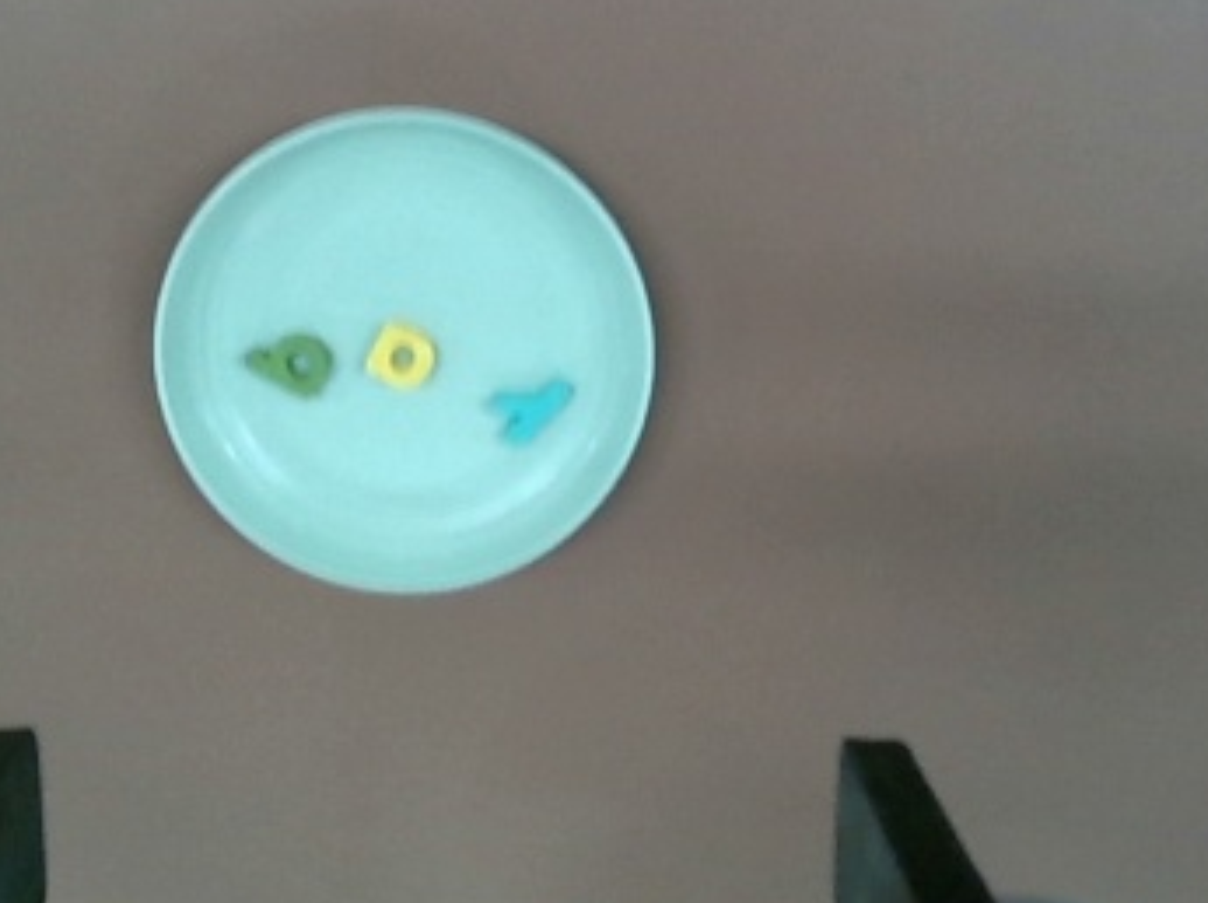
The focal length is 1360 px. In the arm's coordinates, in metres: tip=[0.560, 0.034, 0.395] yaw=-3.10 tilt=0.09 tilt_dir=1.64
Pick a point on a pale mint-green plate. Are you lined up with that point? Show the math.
Pale mint-green plate: pixel (442, 225)
Spot straight below the gripper: (501, 229)
Gap right in the picture ≈ -0.023 m
Gap up in the picture ≈ 0.002 m
Picture right, in the arm's axes = (cos(yaw), sin(yaw)) = (cos(-3.10), sin(-3.10)) = (-0.999, -0.042)
Picture up, in the arm's axes = (-sin(yaw), cos(yaw)) = (0.042, -0.999)
Move = gap right × picture right + gap up × picture up = -0.023 × (-0.999, -0.042) + 0.002 × (0.042, -0.999) = (0.023, -0.001) m
Target = tip + move = (0.560, 0.034) + (0.023, -0.001) = (0.583, 0.033) m
Length of the move = √(0.023² + (-0.001)²) = 0.023 m
Lined up (within 0.02 m)? 0.023 ≥ 0.02, so no
